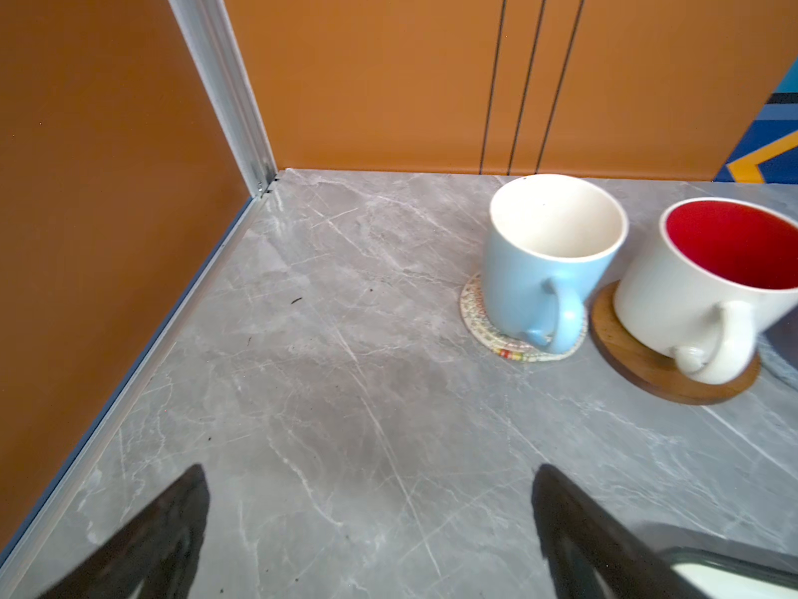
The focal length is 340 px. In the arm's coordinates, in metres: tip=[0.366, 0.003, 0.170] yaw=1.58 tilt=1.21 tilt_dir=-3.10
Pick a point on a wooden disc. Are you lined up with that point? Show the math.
Wooden disc: pixel (647, 369)
Going straight down, the gripper lands at: (390, 561)
Offset right in the picture ≈ 0.200 m
Offset up in the picture ≈ 0.103 m
Picture right, in the arm's axes = (cos(yaw), sin(yaw)) = (cos(1.58), sin(1.58)) = (-0.009, 1.000)
Picture up, in the arm's axes = (-sin(yaw), cos(yaw)) = (-1.000, -0.009)
Move = offset right × picture right + offset up × picture up = 0.200 × (-0.009, 1.000) + 0.103 × (-1.000, -0.009) = (-0.105, 0.199) m
Target = tip + move = (0.366, 0.003) + (-0.105, 0.199) = (0.261, 0.202) m
Distance to move = √((-0.105)² + 0.199²) = 0.225 m
Lined up (within 0.02 m)? 0.225 ≥ 0.02, so no
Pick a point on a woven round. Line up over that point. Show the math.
Woven round: pixel (504, 346)
Going straight down, the gripper lands at: (390, 561)
Offset right in the picture ≈ 0.103 m
Offset up in the picture ≈ 0.133 m
Picture right, in the arm's axes = (cos(yaw), sin(yaw)) = (cos(1.58), sin(1.58)) = (-0.009, 1.000)
Picture up, in the arm's axes = (-sin(yaw), cos(yaw)) = (-1.000, -0.009)
Move = offset right × picture right + offset up × picture up = 0.103 × (-0.009, 1.000) + 0.133 × (-1.000, -0.009) = (-0.134, 0.102) m
Target = tip + move = (0.366, 0.003) + (-0.134, 0.102) = (0.232, 0.105) m
Distance to move = √((-0.134)² + 0.102²) = 0.168 m
Lined up to begin with (within 0.02 m)? 0.168 ≥ 0.02, so no
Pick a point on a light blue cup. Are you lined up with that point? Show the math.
Light blue cup: pixel (557, 221)
Going straight down, the gripper lands at: (390, 561)
Offset right in the picture ≈ 0.141 m
Offset up in the picture ≈ 0.184 m
Picture right, in the arm's axes = (cos(yaw), sin(yaw)) = (cos(1.58), sin(1.58)) = (-0.009, 1.000)
Picture up, in the arm's axes = (-sin(yaw), cos(yaw)) = (-1.000, -0.009)
Move = offset right × picture right + offset up × picture up = 0.141 × (-0.009, 1.000) + 0.184 × (-1.000, -0.009) = (-0.185, 0.139) m
Target = tip + move = (0.366, 0.003) + (-0.185, 0.139) = (0.181, 0.142) m
Distance to move = √((-0.185)² + 0.139²) = 0.231 m
Lined up (within 0.02 m)? 0.231 ≥ 0.02, so no
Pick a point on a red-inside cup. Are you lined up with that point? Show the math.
Red-inside cup: pixel (733, 238)
Going straight down, the gripper lands at: (390, 561)
Offset right in the picture ≈ 0.259 m
Offset up in the picture ≈ 0.162 m
Picture right, in the arm's axes = (cos(yaw), sin(yaw)) = (cos(1.58), sin(1.58)) = (-0.009, 1.000)
Picture up, in the arm's axes = (-sin(yaw), cos(yaw)) = (-1.000, -0.009)
Move = offset right × picture right + offset up × picture up = 0.259 × (-0.009, 1.000) + 0.162 × (-1.000, -0.009) = (-0.164, 0.258) m
Target = tip + move = (0.366, 0.003) + (-0.164, 0.258) = (0.202, 0.261) m
Distance to move = √((-0.164)² + 0.258²) = 0.306 m
Lined up (within 0.02 m)? 0.306 ≥ 0.02, so no
